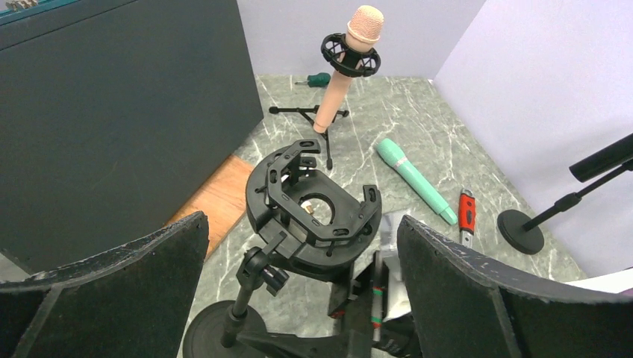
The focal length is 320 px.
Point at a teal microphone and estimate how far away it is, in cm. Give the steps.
Position in the image: (392, 154)
Edge pixels: (381, 142), (457, 221)
Apparent size = √((457 − 381)² + (221 − 142)²) = 110 px
True size ≈ 23.1 cm
Distance = focal length × true size / apparent size = 320 × 23.1 / 110 = 67.2 cm
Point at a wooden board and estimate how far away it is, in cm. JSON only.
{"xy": [218, 198], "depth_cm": 54.6}
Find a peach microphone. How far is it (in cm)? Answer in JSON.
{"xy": [361, 37], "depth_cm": 45.1}
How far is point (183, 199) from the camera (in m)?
0.500
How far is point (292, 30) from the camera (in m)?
0.744
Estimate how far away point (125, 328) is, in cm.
8.3
